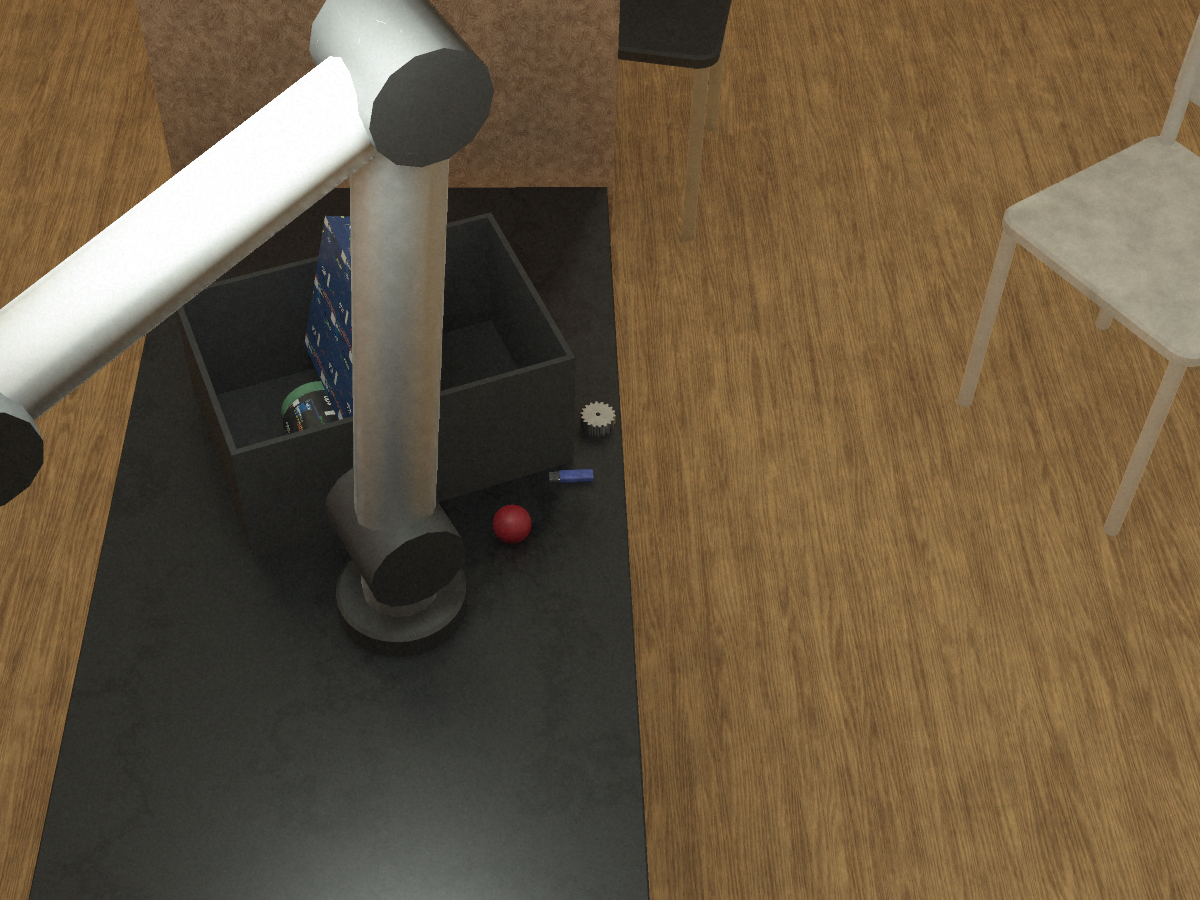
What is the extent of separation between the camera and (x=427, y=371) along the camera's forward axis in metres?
1.487

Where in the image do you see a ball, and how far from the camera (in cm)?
(512,523), 181.0 cm

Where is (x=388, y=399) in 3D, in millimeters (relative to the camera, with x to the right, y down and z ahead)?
(-191, -46, 1494)

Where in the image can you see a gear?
(597, 419)

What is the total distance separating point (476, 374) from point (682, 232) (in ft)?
5.009

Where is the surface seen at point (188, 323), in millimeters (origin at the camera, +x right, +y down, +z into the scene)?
(-451, -139, 1817)

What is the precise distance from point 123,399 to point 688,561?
111.6cm

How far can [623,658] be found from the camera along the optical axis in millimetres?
1742

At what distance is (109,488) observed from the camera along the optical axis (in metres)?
2.981

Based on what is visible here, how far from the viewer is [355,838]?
5.234ft

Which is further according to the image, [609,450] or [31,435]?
[609,450]

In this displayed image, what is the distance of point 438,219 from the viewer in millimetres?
1373

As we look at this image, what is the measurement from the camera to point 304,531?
1820mm

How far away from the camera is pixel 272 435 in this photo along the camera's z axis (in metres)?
1.934

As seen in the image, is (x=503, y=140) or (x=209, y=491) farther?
(x=503, y=140)

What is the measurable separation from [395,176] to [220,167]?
14.3cm

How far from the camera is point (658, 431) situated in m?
3.106

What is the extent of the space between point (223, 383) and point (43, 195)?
5.812ft

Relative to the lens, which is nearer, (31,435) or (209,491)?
(31,435)
